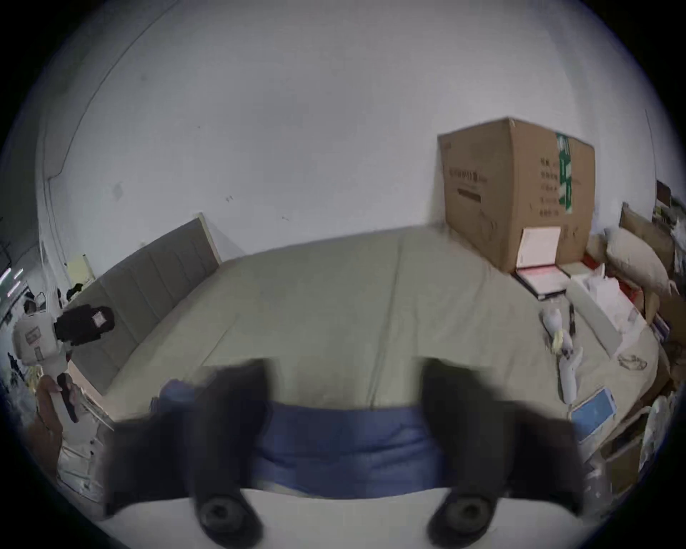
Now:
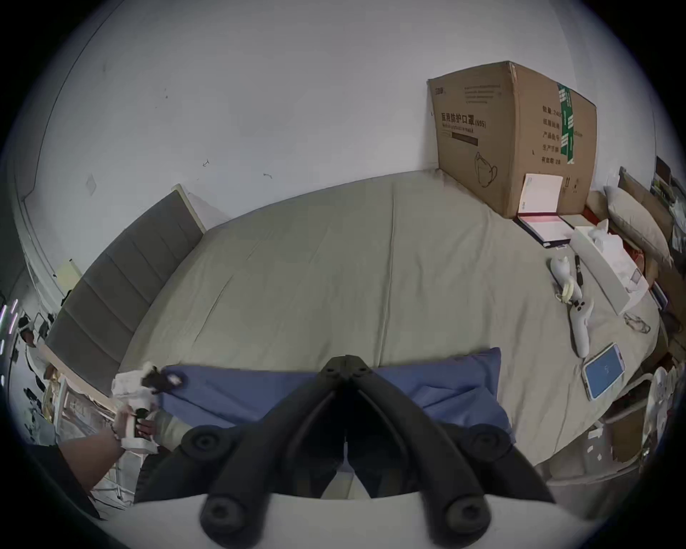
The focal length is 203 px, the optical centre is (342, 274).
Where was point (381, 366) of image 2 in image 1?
[371, 407]
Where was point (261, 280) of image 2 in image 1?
[270, 319]
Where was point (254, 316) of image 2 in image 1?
[260, 351]
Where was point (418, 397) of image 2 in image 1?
[403, 436]
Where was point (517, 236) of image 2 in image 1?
[513, 290]
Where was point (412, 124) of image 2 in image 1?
[422, 179]
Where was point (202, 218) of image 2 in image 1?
[219, 249]
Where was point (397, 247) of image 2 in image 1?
[398, 300]
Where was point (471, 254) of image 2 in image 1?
[466, 309]
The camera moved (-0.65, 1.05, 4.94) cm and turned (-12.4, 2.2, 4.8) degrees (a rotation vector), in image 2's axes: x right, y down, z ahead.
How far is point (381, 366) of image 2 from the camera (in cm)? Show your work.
Match in image 1: (371, 407)
Lens distortion: too large to triangulate
Depth ≈ 30.1 cm
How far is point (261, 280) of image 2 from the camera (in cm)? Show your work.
Match in image 1: (270, 319)
Lens distortion: small
Corrected for the turn = (270, 319) rotated by (12.4, -2.2, -4.8) degrees = (265, 281)
Shift in x = 265 - 261 = 4 px, too small to triangulate
Depth ≈ 55.0 cm
